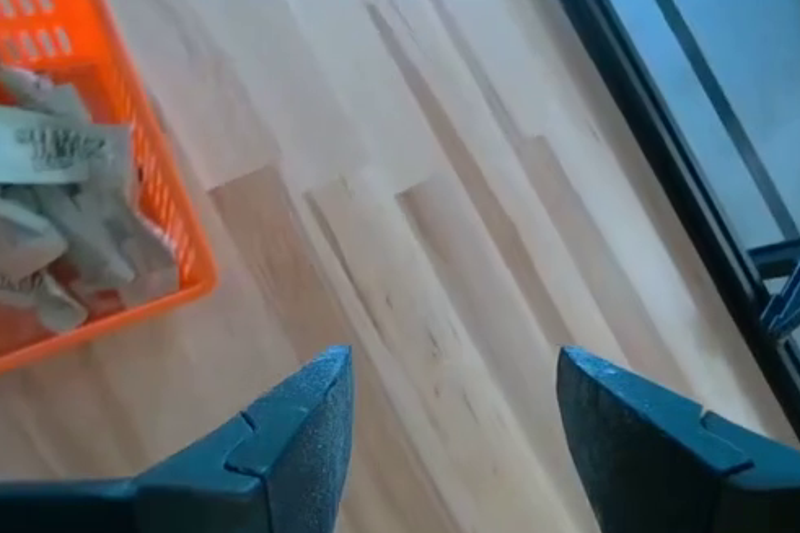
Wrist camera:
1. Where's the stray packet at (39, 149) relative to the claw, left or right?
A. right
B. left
B. left
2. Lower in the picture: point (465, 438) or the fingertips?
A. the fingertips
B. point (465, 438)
B. point (465, 438)
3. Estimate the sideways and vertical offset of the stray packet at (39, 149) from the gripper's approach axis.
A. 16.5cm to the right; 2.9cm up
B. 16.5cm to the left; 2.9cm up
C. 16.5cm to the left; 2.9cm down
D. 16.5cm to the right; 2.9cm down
B. 16.5cm to the left; 2.9cm up
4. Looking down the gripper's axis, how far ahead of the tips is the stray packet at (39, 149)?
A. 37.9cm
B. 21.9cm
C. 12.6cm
C. 12.6cm
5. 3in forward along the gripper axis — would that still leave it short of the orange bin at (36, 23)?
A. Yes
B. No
A. Yes
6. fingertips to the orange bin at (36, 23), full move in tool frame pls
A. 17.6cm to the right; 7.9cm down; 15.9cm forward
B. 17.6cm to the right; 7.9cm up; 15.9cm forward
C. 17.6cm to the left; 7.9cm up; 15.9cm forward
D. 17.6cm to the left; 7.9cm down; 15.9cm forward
C. 17.6cm to the left; 7.9cm up; 15.9cm forward
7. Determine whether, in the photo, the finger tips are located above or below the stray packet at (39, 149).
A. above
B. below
B. below
